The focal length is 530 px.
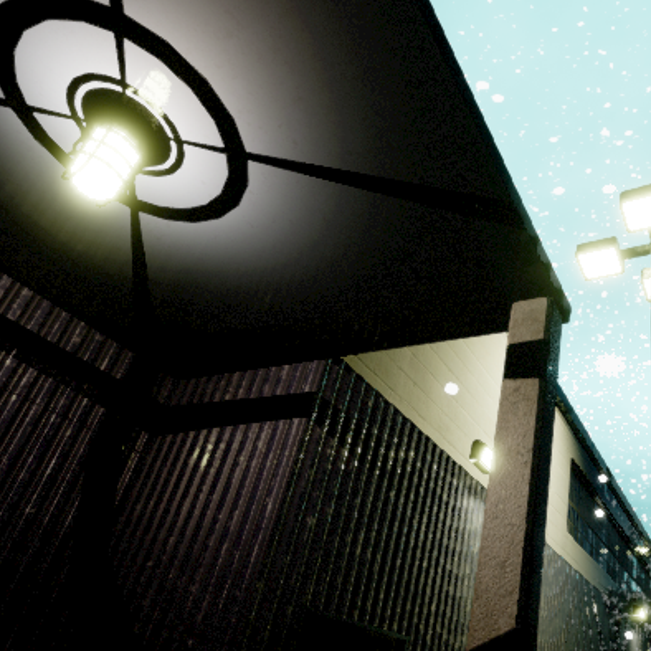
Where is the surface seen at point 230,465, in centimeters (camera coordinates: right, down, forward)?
(-76, 117, 439)

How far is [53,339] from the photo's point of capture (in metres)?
4.89

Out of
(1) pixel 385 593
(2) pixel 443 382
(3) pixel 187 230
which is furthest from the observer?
(2) pixel 443 382

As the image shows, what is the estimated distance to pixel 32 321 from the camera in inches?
189

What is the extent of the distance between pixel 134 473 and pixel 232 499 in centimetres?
148

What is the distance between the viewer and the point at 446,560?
213 inches

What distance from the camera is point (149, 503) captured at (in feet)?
15.7

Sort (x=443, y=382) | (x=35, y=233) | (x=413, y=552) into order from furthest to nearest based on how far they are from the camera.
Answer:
(x=443, y=382)
(x=413, y=552)
(x=35, y=233)

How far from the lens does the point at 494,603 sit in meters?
2.19

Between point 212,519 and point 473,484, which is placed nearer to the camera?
point 212,519

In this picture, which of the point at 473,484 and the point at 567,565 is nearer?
the point at 473,484

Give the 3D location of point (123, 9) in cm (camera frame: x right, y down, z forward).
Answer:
(-79, -125, 244)

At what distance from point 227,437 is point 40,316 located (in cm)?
184

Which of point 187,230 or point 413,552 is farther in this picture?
point 413,552

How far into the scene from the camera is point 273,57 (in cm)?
238

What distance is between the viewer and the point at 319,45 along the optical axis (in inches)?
89.5

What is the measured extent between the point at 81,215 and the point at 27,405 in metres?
1.85

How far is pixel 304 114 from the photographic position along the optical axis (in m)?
2.56

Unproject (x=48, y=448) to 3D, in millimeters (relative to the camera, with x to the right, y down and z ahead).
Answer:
(-2276, 1060, 4665)

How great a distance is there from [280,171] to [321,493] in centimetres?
246

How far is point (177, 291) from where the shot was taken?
4.18 m

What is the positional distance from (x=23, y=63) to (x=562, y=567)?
9468 mm

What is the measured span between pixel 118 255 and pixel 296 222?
1.52 m
